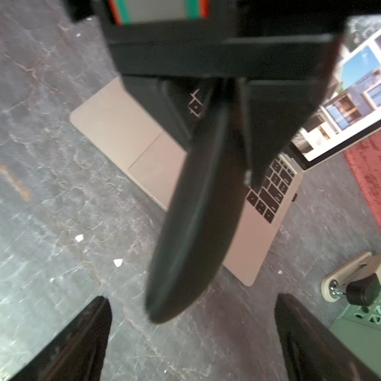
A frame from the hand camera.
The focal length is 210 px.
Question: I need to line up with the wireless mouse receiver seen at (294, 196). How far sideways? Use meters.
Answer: right: 0.173 metres

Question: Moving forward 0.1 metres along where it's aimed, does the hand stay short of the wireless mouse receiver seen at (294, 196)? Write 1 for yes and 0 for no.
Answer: 1

